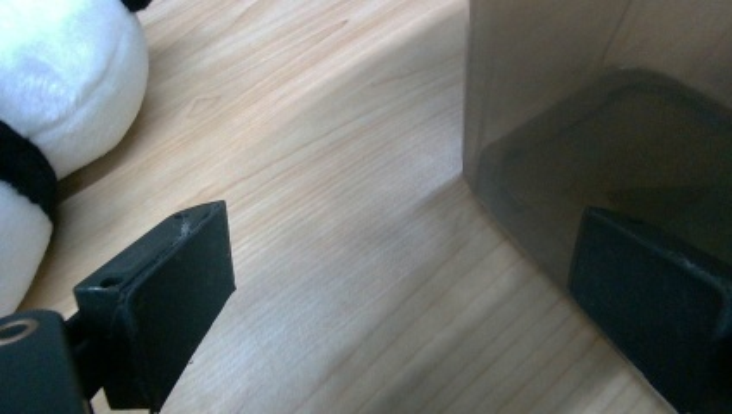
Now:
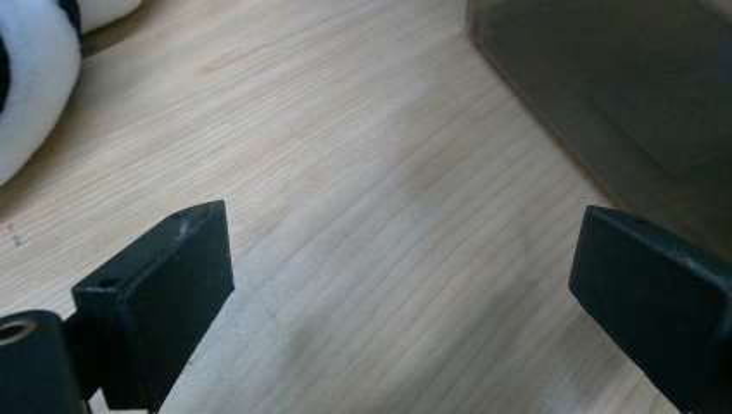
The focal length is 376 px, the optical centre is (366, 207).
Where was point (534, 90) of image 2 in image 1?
[526, 236]
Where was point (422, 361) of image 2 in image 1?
out of view
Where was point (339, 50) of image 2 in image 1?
[317, 184]
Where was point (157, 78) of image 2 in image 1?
[135, 220]
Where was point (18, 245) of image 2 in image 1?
out of view
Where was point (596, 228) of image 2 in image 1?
on the gripper
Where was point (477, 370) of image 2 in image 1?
out of view
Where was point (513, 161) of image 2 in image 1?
[500, 332]
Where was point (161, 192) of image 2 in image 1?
hidden
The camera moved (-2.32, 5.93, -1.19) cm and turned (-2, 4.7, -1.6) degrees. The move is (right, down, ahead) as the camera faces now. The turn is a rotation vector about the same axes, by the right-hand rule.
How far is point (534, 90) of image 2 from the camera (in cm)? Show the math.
Same point in image 1: (526, 236)
Lens distortion: small
With the camera's turn undone = (526, 236) rotated by (2, -4.7, 1.6) degrees = (490, 226)
Parallax in y = 226 − 90 = 136 px
Pixels from centre = 226 − 207 = 19 px
Depth = (focal length × move down − pixels from centre × move ahead) / parallax = (376 × 5.93 − 19 × (-1.19)) / 136 = (2229.68 − (-22.61)) / 136 = 2252.29 / 136 = 16.6 cm
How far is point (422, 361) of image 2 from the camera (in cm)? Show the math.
Same point in image 1: out of view, so can't triangulate
Depth ≈ 11.6 cm
